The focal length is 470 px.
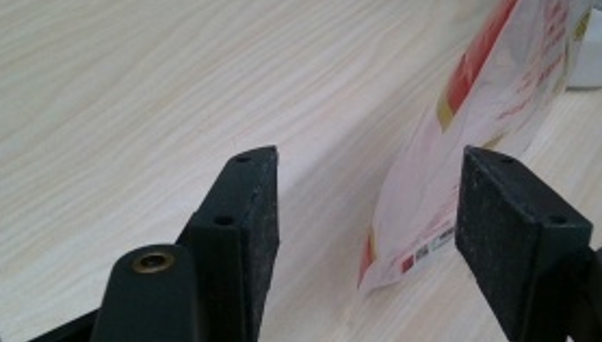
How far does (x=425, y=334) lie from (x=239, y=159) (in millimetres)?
147

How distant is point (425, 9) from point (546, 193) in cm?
30.3

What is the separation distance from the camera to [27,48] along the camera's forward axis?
299 millimetres

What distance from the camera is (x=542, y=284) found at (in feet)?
0.252

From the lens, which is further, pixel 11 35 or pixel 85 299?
pixel 11 35

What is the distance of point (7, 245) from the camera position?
0.744 ft

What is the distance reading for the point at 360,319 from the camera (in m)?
0.216

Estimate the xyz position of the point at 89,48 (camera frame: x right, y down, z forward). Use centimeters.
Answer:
(-12.9, -7.5, 30.4)

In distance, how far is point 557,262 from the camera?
0.076m

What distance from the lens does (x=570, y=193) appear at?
0.266m

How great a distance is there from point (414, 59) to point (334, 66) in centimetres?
5.8

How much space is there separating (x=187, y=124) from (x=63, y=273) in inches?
3.97

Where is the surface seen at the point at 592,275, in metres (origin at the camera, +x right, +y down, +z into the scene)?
(0.047, 0.017, 0.072)

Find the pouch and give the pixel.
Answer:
(488, 109)

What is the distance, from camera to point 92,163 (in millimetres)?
256

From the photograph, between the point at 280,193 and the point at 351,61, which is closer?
the point at 280,193

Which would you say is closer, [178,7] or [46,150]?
[46,150]

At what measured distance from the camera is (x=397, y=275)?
0.208 metres
